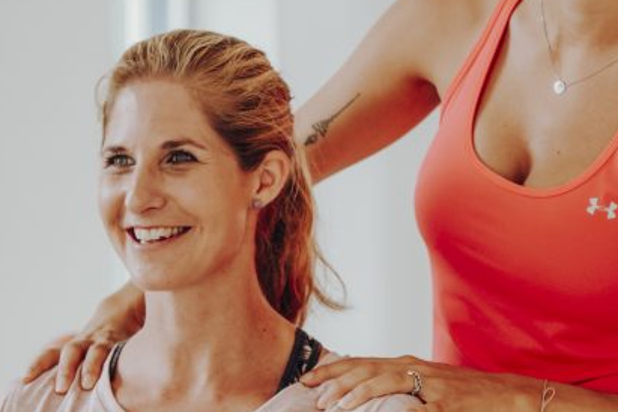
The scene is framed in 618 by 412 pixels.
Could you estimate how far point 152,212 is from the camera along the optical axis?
1618mm

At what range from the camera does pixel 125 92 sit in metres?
1.68

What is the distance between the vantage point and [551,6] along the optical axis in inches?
72.2

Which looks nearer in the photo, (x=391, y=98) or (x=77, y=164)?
(x=391, y=98)

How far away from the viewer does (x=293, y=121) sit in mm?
1889

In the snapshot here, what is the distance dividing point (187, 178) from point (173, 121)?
0.20 ft

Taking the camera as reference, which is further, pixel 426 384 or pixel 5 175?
pixel 5 175

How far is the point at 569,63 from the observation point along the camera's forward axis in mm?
1807

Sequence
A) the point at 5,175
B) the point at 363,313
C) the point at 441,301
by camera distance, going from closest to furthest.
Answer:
the point at 441,301 → the point at 5,175 → the point at 363,313

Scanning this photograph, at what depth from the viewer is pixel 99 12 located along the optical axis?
5.35 metres

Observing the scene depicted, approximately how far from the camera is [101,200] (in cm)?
166

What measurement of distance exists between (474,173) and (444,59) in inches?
8.5

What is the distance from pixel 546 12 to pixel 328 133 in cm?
32

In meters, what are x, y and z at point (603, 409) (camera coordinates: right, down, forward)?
(0.30, 0.21, 1.67)

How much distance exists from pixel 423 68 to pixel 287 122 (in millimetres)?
278

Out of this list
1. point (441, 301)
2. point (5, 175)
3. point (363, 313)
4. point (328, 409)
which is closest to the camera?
point (328, 409)

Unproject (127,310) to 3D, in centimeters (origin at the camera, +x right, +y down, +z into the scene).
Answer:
(-21, 12, 182)

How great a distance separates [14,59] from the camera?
4892mm

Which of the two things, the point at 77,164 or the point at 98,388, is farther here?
the point at 77,164

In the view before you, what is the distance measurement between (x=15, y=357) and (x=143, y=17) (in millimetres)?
1959

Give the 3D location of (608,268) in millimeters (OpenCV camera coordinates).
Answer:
(314, 66, 1733)

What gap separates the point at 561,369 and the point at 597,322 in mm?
70

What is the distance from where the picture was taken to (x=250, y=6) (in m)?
6.57
